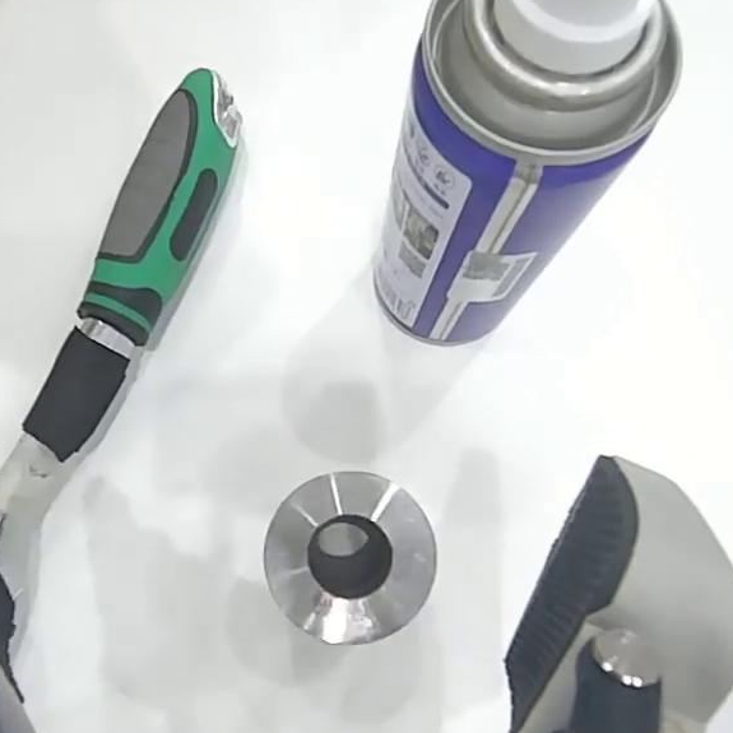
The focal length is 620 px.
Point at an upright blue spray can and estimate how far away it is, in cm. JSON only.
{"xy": [511, 161], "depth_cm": 10.1}
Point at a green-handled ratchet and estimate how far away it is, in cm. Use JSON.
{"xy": [140, 255], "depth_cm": 16.9}
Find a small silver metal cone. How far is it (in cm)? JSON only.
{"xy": [349, 571], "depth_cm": 13.3}
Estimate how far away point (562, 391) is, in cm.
18.6
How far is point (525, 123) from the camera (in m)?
0.097
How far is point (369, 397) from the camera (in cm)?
18.9
